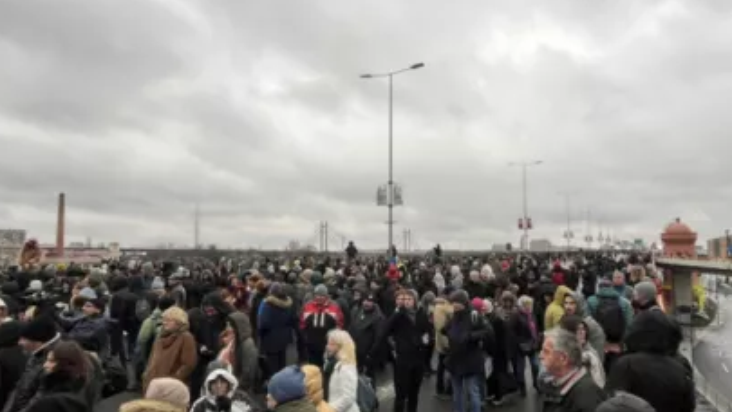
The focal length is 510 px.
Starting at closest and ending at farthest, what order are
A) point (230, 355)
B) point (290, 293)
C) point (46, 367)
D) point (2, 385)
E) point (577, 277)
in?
point (46, 367), point (2, 385), point (230, 355), point (290, 293), point (577, 277)

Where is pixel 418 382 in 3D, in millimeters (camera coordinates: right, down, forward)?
(702, 2325, 6545)

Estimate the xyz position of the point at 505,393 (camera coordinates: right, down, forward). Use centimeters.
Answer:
(219, 294, 772)

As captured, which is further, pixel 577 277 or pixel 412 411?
pixel 577 277

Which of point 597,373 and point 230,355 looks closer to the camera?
point 597,373

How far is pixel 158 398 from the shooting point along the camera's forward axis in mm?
3055

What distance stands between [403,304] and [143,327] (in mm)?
3485

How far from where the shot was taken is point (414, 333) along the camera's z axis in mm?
6420

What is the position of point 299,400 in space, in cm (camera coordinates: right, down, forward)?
(-48, 144, 372)

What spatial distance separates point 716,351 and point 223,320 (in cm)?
6581

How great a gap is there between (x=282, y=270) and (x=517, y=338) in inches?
348

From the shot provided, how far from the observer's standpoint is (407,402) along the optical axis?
267 inches

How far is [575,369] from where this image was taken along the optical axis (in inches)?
130

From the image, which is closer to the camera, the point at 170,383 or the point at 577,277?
the point at 170,383

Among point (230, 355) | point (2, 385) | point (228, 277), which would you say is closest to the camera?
point (2, 385)

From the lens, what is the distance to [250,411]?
3.98m

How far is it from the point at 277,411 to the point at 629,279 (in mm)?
9363

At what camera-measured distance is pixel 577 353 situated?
3301 mm

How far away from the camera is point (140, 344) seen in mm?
6964

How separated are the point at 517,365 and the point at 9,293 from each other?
8.44 m

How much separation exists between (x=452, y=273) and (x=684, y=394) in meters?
11.4

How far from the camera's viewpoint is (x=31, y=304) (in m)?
8.47

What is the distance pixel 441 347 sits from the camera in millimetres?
7162
